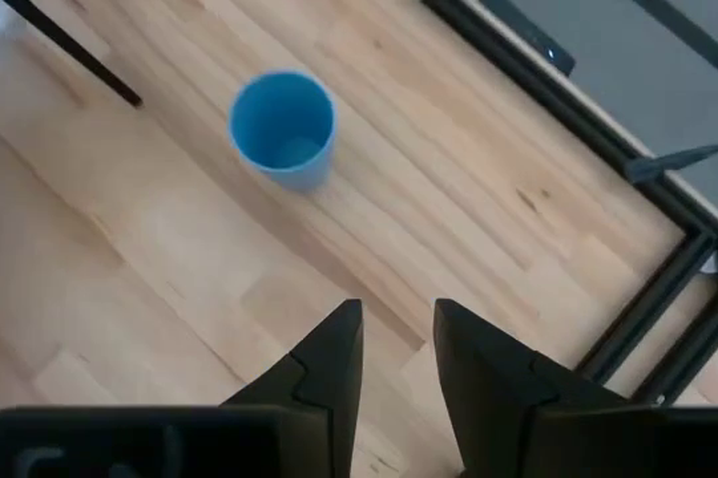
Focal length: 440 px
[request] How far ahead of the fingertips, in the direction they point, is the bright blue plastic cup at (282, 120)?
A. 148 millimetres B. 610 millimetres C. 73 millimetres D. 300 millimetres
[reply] D
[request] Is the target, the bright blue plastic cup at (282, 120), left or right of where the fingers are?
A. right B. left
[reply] B
